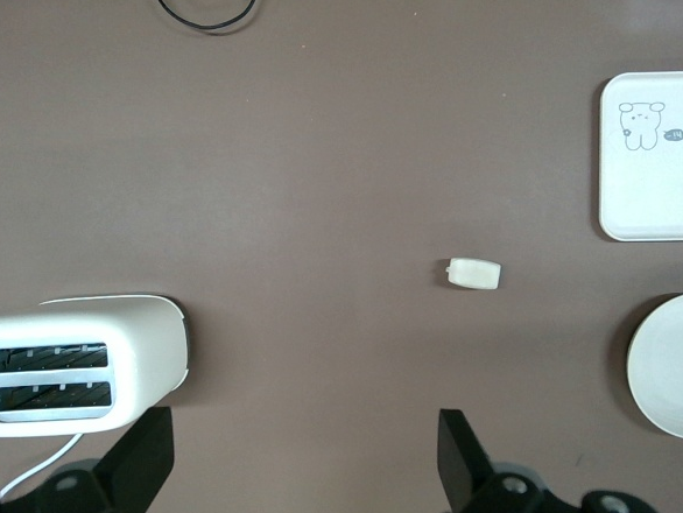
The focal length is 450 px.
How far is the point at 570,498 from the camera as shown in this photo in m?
0.625

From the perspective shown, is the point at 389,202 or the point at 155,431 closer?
the point at 155,431

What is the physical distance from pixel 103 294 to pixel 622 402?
2.415 ft

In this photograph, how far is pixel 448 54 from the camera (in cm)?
61.0

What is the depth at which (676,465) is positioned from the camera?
2.052 feet

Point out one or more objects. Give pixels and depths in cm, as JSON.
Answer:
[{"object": "rectangular Rabbit tray", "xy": [653, 155], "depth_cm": 61.0}, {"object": "round cream plate", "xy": [670, 366], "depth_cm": 61.9}, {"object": "cream two-slot toaster", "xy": [68, 366], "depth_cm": 49.8}, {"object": "small pale bun", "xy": [474, 275], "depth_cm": 57.8}]

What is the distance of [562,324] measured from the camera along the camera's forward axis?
621mm

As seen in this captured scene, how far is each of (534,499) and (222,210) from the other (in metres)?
0.567

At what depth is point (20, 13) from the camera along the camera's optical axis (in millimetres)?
607

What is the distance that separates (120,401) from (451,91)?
0.554 metres

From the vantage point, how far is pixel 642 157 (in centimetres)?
61.0

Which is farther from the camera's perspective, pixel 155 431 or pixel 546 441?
pixel 546 441

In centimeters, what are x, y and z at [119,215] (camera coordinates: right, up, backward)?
(-30.6, 5.7, -61.4)

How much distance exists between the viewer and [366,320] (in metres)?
0.619

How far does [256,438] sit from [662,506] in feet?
1.878

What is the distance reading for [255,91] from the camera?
0.611m

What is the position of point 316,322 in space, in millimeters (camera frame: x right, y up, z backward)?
(-35, -90, -619)
